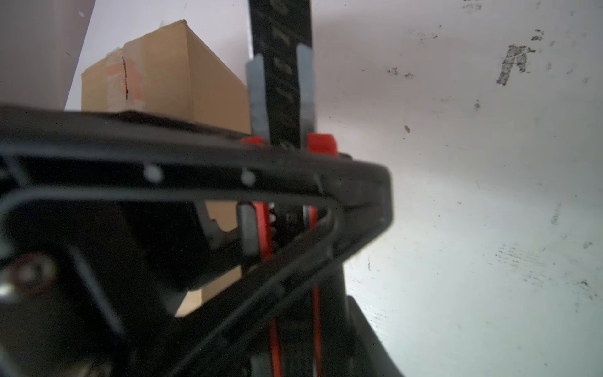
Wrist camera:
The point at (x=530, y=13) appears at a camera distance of 23.9 centimeters.
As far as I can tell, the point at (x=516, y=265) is 21.9 centimeters from the camera.
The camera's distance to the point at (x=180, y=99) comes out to 16.4 centimeters.
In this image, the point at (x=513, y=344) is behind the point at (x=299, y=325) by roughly 15.0 centimeters.
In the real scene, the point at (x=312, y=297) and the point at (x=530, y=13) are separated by 37.7 centimeters, point to point.
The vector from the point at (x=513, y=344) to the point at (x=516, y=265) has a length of 7.3 centimeters.
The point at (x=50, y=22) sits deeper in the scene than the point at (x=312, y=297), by 42.8 centimeters.
